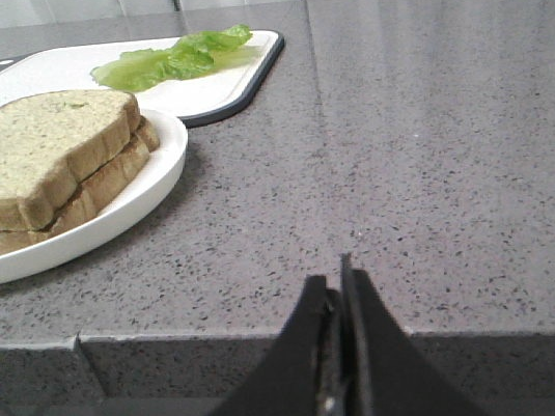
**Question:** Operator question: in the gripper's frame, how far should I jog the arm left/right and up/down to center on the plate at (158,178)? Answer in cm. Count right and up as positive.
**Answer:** (-9.8, -3.1)

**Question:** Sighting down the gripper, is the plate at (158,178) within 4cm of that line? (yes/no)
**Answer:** no

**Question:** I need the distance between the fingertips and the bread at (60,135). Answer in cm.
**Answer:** 24.9

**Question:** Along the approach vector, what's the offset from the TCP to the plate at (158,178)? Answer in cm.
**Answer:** 16.3

